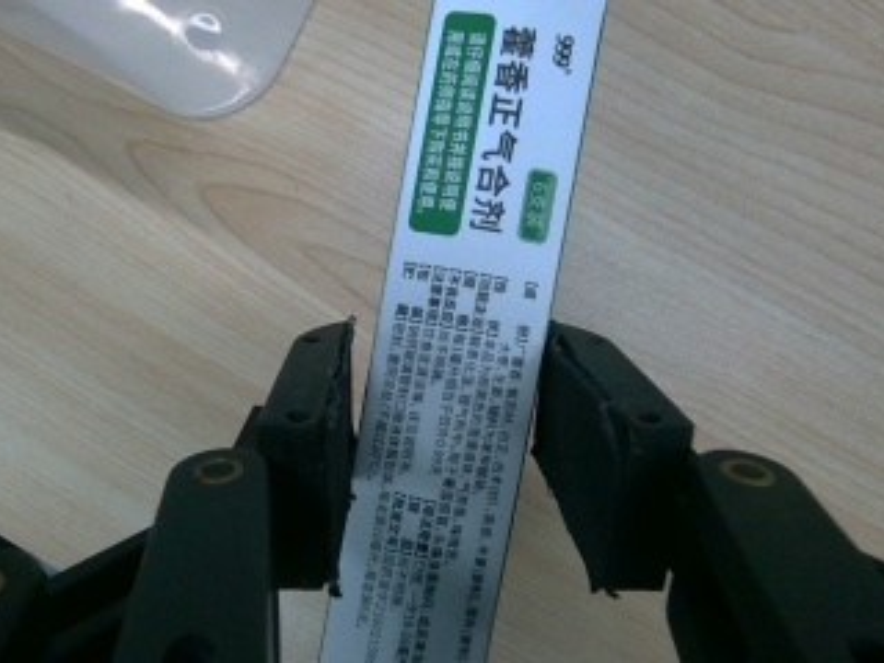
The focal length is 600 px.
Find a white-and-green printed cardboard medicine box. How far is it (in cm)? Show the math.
Location: (476, 277)
Edges: (380, 316), (546, 345)
Span in the image = √((546 - 380)² + (345 - 316)²) = 169 px
Real span ≈ 2.5 cm
Distance = focal length · real span / span in the image = 600 · 2.5 / 169 = 8.9 cm
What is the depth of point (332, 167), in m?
0.19
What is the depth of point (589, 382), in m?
0.08
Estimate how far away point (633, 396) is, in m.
0.08
